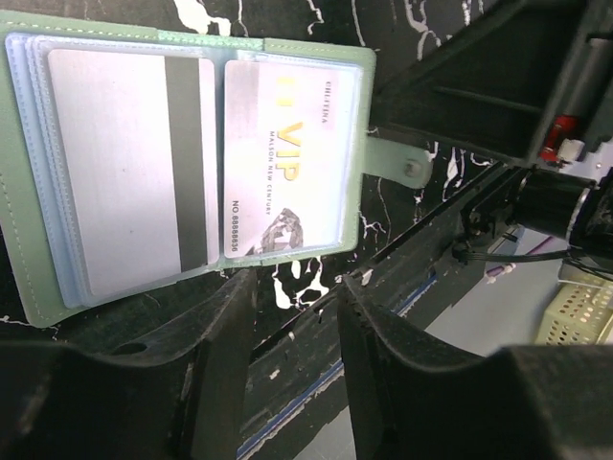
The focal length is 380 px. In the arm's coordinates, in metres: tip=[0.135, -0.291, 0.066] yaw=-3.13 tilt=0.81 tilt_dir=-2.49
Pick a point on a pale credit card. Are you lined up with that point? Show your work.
Pale credit card: at (288, 125)
Where the gripper would land, going straight down: (242, 246)
Gap right in the picture ≈ 0.027 m
Gap up in the picture ≈ 0.053 m
Picture right, in the arm's axes = (cos(yaw), sin(yaw)) = (cos(-3.13), sin(-3.13)) = (-1.000, -0.012)
Picture up, in the arm's axes = (-sin(yaw), cos(yaw)) = (0.012, -1.000)
Move = gap right · picture right + gap up · picture up = 0.027 · (-1.000, -0.012) + 0.053 · (0.012, -1.000) = (-0.026, -0.053) m
Target = tip + move = (0.135, -0.291) + (-0.026, -0.053) = (0.109, -0.344) m
Length of the move = √((-0.026)² + (-0.053)²) = 0.059 m
Lined up (within 0.02 m)? 0.059 ≥ 0.02, so no
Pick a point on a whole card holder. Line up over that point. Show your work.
Whole card holder: at (64, 263)
Where the gripper would land, going straight down: (242, 246)
Gap right in the picture ≈ -0.071 m
Gap up in the picture ≈ 0.014 m, ignoring height (the point only appears below the landing spot because of the viewpoint)
Picture right, in the arm's axes = (cos(yaw), sin(yaw)) = (cos(-3.13), sin(-3.13)) = (-1.000, -0.012)
Picture up, in the arm's axes = (-sin(yaw), cos(yaw)) = (0.012, -1.000)
Move = gap right · picture right + gap up · picture up = -0.071 · (-1.000, -0.012) + 0.014 · (0.012, -1.000) = (0.071, -0.013) m
Target = tip + move = (0.135, -0.291) + (0.071, -0.013) = (0.206, -0.304) m
Length of the move = √(0.071² + (-0.013)²) = 0.072 m
Lined up already (within 0.02 m)? 0.072 ≥ 0.02, so no
